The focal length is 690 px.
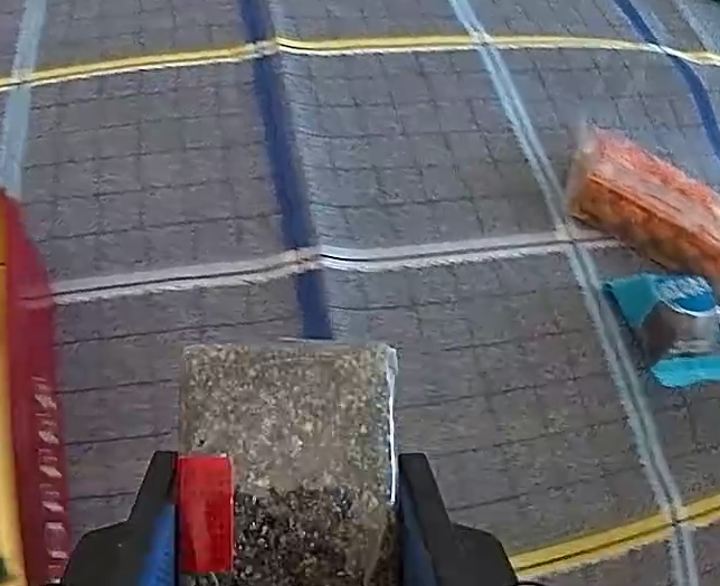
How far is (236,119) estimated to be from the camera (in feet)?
0.855

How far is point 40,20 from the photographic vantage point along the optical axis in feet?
0.925

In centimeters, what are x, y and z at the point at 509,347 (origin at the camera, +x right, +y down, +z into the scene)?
(5.0, 1.8, 22.4)

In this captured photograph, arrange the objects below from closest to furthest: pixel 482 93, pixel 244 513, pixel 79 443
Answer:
pixel 244 513, pixel 79 443, pixel 482 93

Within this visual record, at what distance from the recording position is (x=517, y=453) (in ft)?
0.674

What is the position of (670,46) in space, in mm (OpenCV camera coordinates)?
(170, -132, 329)

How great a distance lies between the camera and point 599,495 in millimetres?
201

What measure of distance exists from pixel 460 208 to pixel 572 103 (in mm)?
89

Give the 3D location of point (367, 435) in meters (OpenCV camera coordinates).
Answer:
(0.001, 0.023, 0.108)

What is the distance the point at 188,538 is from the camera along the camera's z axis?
100 millimetres

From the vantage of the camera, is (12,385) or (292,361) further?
(12,385)

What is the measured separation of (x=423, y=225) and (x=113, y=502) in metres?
0.140

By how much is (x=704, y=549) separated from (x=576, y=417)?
0.212 feet

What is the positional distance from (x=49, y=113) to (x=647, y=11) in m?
0.316

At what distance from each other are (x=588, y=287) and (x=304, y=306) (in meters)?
0.103

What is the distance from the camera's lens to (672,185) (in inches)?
9.79

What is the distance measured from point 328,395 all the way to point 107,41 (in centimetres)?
23.7

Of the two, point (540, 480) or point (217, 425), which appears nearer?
point (217, 425)

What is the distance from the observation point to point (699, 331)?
0.678 feet

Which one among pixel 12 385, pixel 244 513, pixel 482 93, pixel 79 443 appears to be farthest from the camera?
pixel 482 93

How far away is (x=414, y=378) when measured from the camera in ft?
0.702

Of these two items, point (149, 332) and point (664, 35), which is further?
point (664, 35)

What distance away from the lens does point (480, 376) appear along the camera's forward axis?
0.218m
